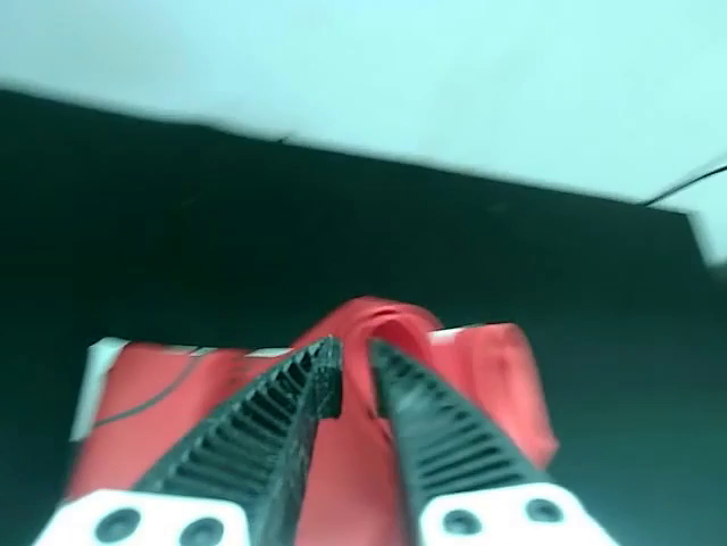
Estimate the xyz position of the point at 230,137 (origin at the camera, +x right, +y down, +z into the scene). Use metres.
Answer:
(-0.081, -0.081, 0.326)

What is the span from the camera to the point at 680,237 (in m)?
0.42

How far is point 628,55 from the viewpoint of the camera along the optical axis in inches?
14.20

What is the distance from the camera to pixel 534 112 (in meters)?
0.38

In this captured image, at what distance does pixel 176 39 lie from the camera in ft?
1.01

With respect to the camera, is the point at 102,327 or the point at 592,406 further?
the point at 592,406

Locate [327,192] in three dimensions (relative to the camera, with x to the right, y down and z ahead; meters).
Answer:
(-0.020, -0.047, 0.332)

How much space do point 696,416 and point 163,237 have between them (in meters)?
0.36

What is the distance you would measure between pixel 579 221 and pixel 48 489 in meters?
0.37

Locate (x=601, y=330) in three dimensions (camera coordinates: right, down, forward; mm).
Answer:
(166, 44, 354)

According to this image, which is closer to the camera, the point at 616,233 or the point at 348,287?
the point at 348,287

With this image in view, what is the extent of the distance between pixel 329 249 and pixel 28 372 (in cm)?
16.5

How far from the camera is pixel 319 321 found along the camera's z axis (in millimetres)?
292

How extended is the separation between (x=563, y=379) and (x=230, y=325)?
208 millimetres

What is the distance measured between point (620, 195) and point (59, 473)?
440 millimetres

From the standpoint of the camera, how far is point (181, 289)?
0.28 m

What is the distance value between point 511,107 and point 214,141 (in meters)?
0.21

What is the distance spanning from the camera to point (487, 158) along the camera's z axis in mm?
397

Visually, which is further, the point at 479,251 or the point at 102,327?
the point at 479,251

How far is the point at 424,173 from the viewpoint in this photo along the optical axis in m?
0.37

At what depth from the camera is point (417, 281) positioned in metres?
0.32
